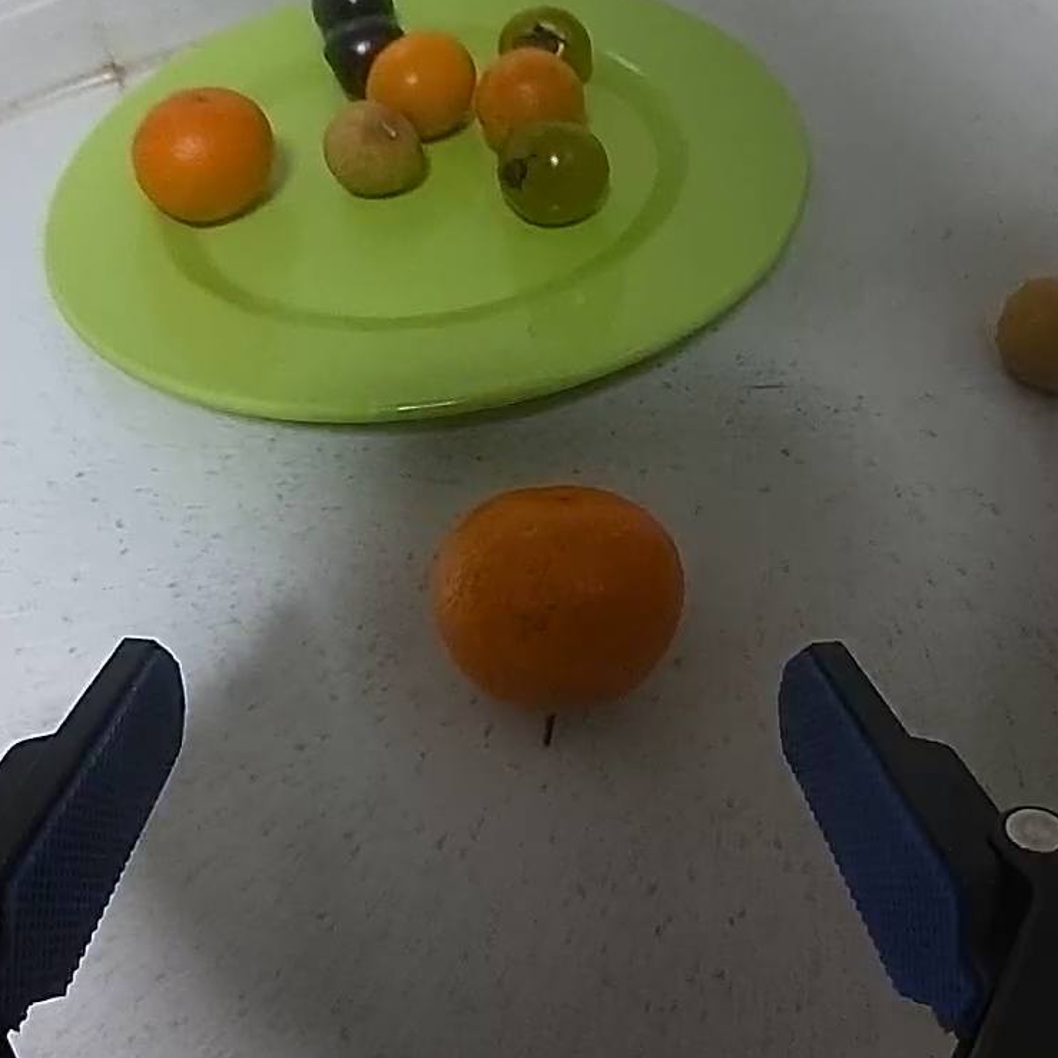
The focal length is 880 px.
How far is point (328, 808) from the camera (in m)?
0.138
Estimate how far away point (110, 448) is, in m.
0.194
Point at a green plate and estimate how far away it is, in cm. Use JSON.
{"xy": [319, 307], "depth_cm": 21.1}
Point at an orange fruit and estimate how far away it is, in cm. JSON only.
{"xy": [559, 584], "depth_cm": 12.6}
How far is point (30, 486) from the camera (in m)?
0.189
